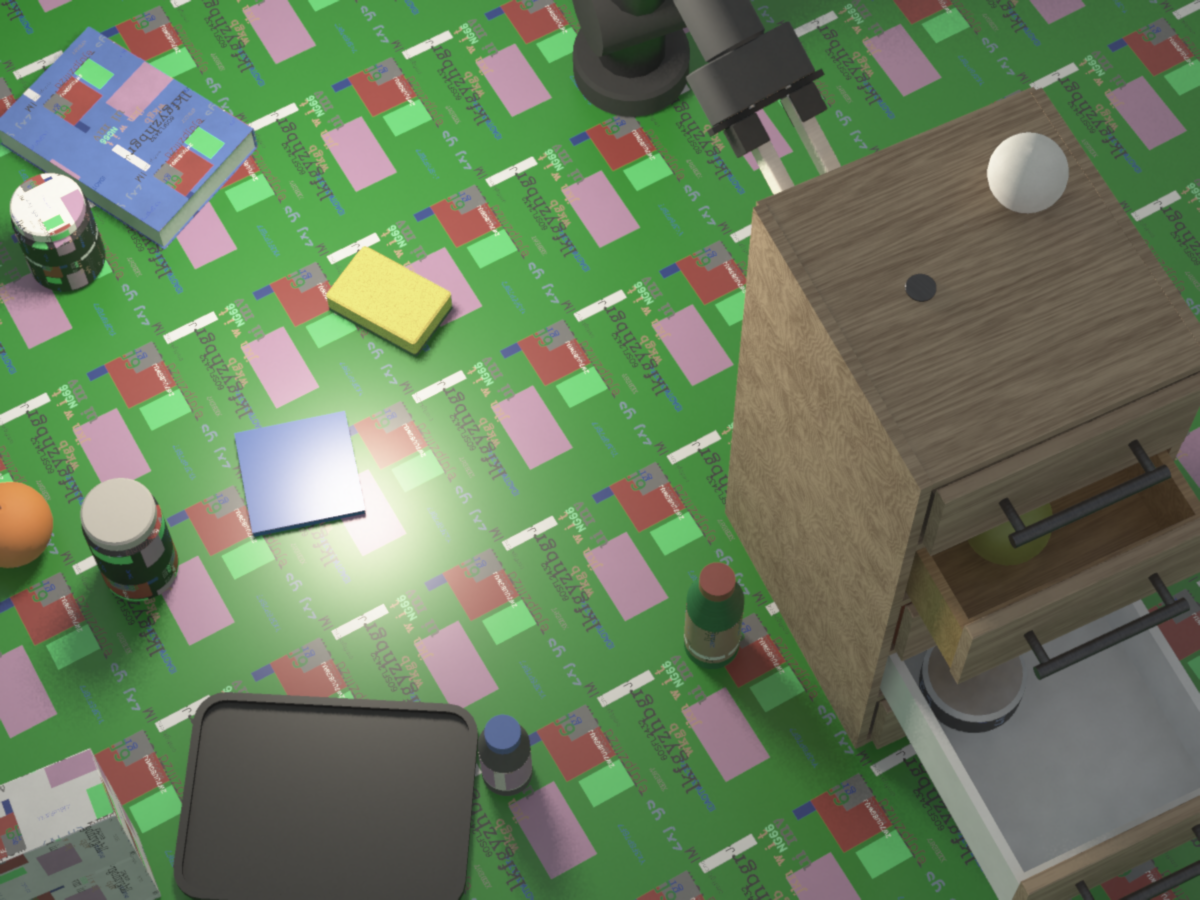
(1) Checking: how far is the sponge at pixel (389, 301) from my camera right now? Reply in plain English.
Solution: The sponge at pixel (389, 301) sits 2.34 m from the camera.
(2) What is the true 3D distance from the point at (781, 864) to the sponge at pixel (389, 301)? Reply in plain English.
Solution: The straight-line distance between the point at (781, 864) and the sponge at pixel (389, 301) is 0.64 m.
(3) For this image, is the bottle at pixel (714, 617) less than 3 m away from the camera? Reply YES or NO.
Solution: YES
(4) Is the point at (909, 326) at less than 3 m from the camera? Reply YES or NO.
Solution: YES
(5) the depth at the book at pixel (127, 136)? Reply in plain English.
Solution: The book at pixel (127, 136) is at a depth of 2.42 m.
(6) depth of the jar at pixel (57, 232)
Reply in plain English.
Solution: The distance from the camera to the jar at pixel (57, 232) is 2.29 m.
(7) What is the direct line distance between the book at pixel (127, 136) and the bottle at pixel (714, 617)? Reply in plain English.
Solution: The actual distance between the book at pixel (127, 136) and the bottle at pixel (714, 617) is close to 0.77 m.
